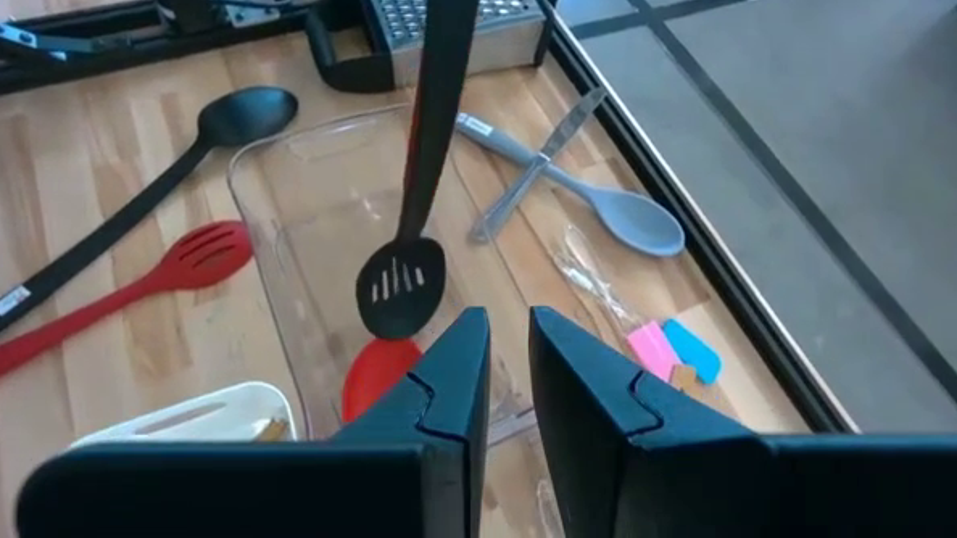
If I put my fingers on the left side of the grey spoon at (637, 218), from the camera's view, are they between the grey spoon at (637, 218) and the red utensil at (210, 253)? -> yes
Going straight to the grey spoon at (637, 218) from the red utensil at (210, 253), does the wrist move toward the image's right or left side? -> right
